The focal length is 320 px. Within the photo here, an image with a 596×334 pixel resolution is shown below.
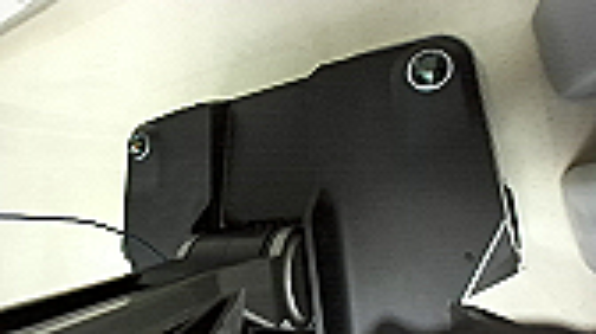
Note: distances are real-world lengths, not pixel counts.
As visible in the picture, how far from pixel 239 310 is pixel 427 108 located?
0.36m

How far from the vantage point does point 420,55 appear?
0.41m

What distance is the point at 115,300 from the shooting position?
22.7 centimetres

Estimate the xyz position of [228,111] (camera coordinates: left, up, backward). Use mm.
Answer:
(130, 104, -607)

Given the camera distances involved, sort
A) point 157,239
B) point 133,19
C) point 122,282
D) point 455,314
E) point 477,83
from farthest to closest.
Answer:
1. point 133,19
2. point 157,239
3. point 477,83
4. point 122,282
5. point 455,314

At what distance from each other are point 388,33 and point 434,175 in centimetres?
45.2

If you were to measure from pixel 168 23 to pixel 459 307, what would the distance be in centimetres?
111.7

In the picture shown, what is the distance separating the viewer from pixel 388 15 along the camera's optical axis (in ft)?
2.37

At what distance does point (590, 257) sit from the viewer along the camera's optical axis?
514 millimetres

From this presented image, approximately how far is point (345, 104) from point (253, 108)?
20.3 centimetres

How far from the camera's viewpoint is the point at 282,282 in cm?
36.6

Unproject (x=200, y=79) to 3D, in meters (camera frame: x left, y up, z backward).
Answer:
(0.284, 0.256, -0.939)

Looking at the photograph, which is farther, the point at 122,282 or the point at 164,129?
the point at 164,129

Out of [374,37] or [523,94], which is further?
[374,37]

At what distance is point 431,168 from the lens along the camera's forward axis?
399 mm

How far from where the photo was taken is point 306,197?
48.6cm

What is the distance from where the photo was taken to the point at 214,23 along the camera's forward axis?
924 mm

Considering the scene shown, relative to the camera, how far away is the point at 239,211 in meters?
0.55

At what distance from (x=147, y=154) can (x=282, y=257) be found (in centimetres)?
39.8

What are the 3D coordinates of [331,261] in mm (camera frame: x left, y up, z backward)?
(-45, -124, -420)

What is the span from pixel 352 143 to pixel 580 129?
440 mm

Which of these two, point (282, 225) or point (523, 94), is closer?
point (282, 225)

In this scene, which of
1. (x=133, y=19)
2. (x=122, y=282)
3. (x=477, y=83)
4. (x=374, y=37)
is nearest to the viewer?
(x=122, y=282)
